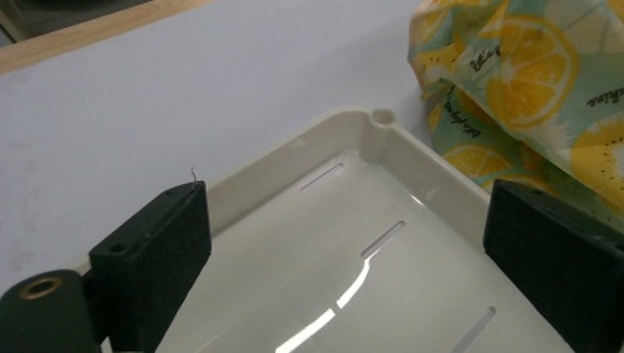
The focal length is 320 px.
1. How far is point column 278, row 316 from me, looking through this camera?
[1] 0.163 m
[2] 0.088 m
[1] 0.163 m
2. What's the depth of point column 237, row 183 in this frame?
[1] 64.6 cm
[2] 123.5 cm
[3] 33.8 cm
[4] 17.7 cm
[4] 17.7 cm
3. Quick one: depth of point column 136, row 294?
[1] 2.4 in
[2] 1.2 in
[1] 2.4 in
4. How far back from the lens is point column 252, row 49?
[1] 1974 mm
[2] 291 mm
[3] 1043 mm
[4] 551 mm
[2] 291 mm
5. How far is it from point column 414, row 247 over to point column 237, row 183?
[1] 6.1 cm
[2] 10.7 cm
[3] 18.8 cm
[2] 10.7 cm
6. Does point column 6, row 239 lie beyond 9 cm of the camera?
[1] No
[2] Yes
[2] Yes
